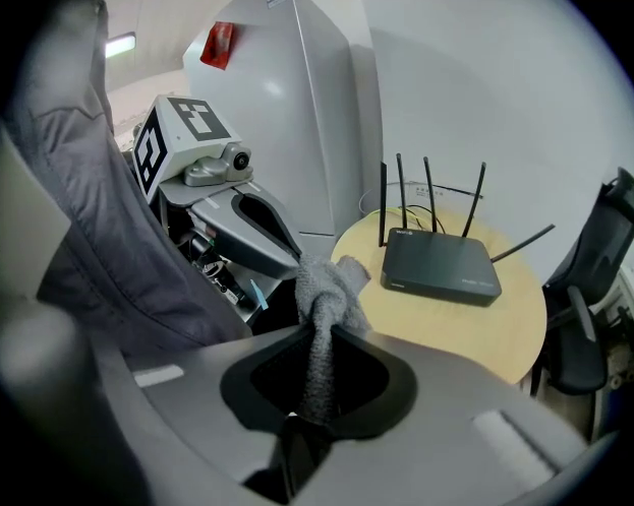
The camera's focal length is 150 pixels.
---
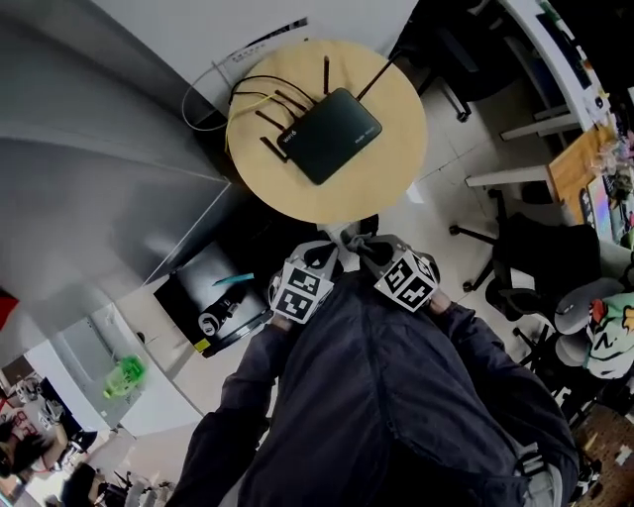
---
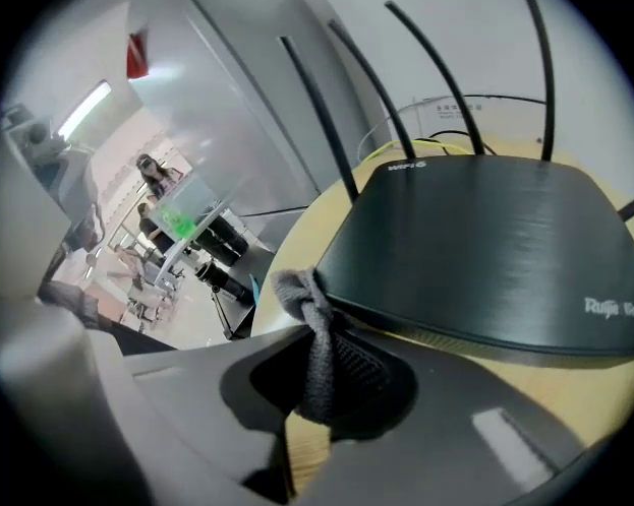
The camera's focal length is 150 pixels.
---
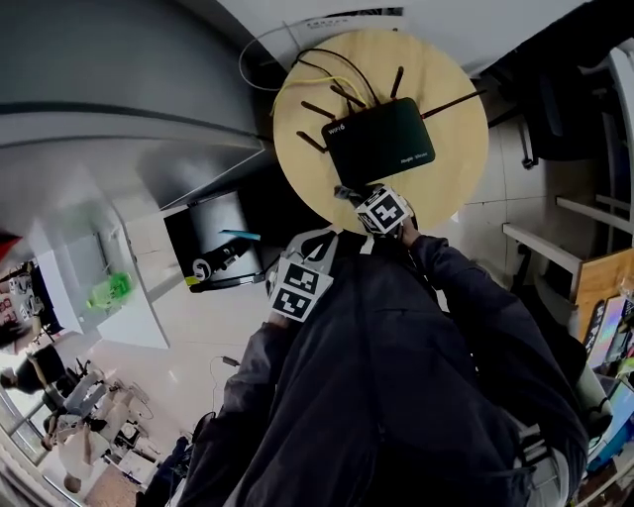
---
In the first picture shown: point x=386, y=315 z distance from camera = 25.6cm.
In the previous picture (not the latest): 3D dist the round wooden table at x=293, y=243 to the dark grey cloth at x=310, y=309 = 13.8cm.
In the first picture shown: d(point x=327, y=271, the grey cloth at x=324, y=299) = 2.1cm.
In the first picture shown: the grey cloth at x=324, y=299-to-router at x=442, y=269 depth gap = 14.3cm.
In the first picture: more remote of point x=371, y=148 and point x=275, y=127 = Point x=371, y=148.
